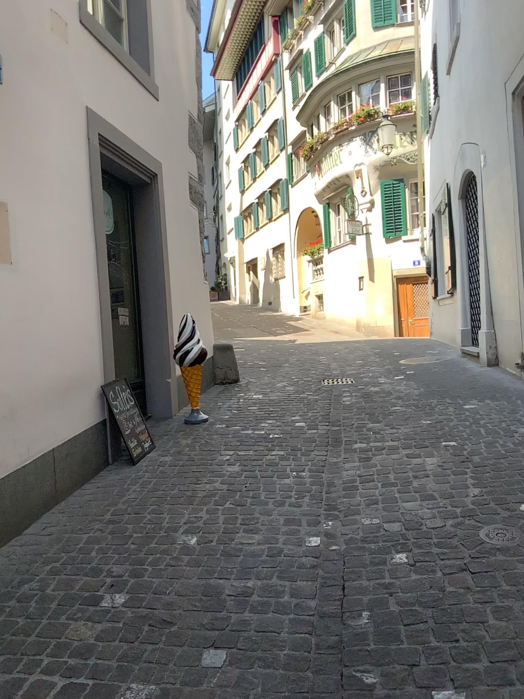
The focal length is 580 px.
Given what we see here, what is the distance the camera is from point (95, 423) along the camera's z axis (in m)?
3.96

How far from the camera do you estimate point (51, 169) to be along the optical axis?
3572 mm

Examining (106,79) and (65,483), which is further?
(106,79)

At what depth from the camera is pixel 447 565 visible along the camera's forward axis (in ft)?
7.97

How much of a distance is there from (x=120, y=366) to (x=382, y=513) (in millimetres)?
2424

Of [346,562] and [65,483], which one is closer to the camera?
[346,562]

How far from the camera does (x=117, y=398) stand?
4215 mm

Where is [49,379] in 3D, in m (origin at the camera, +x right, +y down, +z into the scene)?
(-1.27, 0.19, 3.46)

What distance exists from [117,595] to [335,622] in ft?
2.98

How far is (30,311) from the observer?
3.31 metres

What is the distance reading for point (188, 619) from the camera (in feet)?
7.29

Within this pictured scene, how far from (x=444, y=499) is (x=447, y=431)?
48.7 inches

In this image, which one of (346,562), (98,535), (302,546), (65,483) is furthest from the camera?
(65,483)

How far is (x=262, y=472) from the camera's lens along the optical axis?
12.2 ft

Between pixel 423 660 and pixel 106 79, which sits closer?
pixel 423 660

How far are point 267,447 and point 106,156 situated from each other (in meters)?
2.57

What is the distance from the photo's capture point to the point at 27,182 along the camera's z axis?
3.33 m

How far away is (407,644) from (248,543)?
3.19 feet

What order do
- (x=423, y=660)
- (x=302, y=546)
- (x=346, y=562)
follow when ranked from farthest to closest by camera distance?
1. (x=302, y=546)
2. (x=346, y=562)
3. (x=423, y=660)

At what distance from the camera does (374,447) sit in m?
4.04

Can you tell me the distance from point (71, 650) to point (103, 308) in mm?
2535

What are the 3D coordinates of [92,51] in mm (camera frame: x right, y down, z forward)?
(-1232, -2137, 4215)

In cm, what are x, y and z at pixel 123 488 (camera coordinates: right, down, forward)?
(-86, 87, 358)
